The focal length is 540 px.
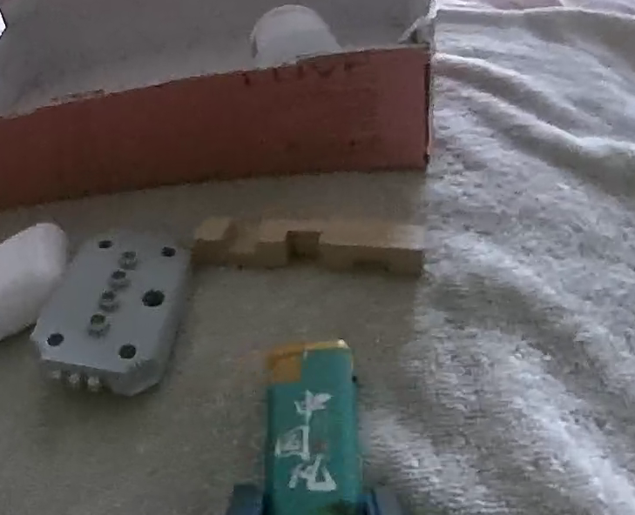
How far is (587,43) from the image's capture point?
29.5 cm

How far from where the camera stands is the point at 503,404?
13.1 centimetres

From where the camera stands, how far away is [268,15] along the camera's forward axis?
24.7cm

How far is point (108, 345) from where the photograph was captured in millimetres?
146

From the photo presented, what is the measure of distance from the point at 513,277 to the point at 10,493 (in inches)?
6.71

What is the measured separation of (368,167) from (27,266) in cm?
13.3

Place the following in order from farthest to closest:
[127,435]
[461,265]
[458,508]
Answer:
[461,265], [127,435], [458,508]

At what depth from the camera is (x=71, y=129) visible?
0.656 feet

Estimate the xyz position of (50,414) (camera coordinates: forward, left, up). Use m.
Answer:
(0.147, 0.084, -0.046)

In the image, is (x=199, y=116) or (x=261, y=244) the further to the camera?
(x=199, y=116)

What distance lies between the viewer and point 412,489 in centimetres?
11.9

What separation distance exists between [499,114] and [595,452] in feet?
0.546

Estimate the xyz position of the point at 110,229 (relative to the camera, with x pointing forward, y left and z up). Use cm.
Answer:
(20.9, 8.5, 1.4)

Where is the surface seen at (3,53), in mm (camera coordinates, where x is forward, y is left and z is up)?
(322, 223, 161)

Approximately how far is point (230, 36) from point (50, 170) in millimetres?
173

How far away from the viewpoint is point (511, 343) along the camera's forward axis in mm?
145

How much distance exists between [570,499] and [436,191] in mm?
122

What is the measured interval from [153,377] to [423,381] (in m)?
0.077

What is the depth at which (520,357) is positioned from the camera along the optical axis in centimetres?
14.1

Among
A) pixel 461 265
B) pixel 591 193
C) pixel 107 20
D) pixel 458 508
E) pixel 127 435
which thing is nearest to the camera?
pixel 458 508

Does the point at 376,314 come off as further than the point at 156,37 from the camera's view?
No

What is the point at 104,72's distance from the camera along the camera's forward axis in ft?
1.111
